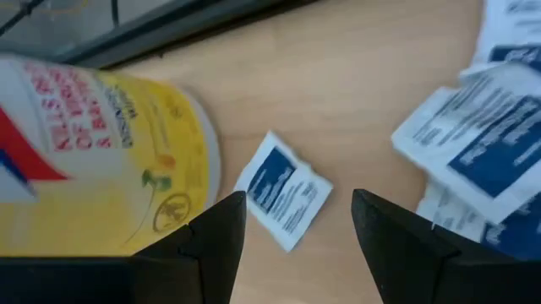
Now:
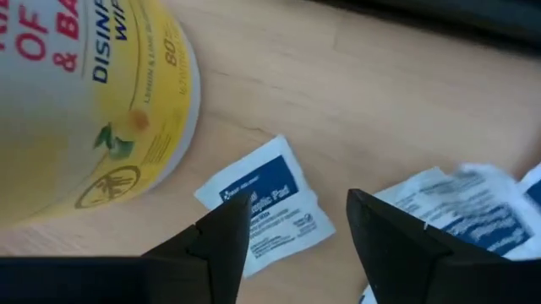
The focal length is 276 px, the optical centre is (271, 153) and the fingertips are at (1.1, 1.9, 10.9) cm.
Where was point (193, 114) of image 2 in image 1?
[212, 143]
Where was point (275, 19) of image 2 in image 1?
[235, 50]
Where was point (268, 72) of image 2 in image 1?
[247, 88]
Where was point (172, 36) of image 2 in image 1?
[174, 100]
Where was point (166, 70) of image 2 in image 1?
[174, 122]
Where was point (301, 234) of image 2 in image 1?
[310, 200]
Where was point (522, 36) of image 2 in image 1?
out of view
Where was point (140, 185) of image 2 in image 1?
[196, 206]
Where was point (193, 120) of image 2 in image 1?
[215, 147]
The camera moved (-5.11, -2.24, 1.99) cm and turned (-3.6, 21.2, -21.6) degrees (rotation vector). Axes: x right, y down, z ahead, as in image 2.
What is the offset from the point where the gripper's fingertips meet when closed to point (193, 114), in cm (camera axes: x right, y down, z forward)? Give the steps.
In image 1: (212, 143)
Lens distortion: small
Without the rotation = (212, 143) rotated by (3.6, -21.2, 21.6) degrees = (105, 77)
Parallax in x = 105 − 193 = -88 px
Pixels from centre = 105 − 271 = -166 px
Depth = (focal length × move right − pixels from centre × move ahead) / parallax = (276 × (-5.11) − (-166) × 1.99) / (-88) = (-1410.36 − (-330.34)) / (-88) = -1080.02 / (-88) = 12.3 cm
Right of the camera = (x − centre x) × depth / focal length = (193 − 271) × 12.3 / 276 = -3.5 cm
Down from the camera = (y − centre y) × depth / focal length = (114 − 153) × 12.3 / 276 = -1.7 cm
From the fingertips = (right, down, depth) − fingertips = (-3.5, -1.7, 12.3) − (1.1, 1.9, 10.9) = (-4.6, -3.6, 1.4) cm
Between the fingers? no
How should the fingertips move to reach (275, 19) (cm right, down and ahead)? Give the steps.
In image 1: (235, 50)
Lens distortion: small
Without the rotation = (235, 50) rotated by (3.6, -21.2, 21.6) degrees = (173, -9)
Parallax in x = 173 − 275 = -102 px
Pixels from centre = 173 − 271 = -98 px
Depth = (focal length × move right − pixels from centre × move ahead) / parallax = (276 × (-5.11) − (-98) × 1.99) / (-102) = (-1410.36 − (-195.02)) / (-102) = -1215.34 / (-102) = 11.9 cm
Right of the camera = (x − centre x) × depth / focal length = (275 − 271) × 11.9 / 276 = 0.2 cm
Down from the camera = (y − centre y) × depth / focal length = (19 − 153) × 11.9 / 276 = -5.8 cm
From the fingertips = (right, down, depth) − fingertips = (0.2, -5.8, 11.9) − (1.1, 1.9, 10.9) = (-0.9, -7.7, 1.0) cm
Between the fingers? no
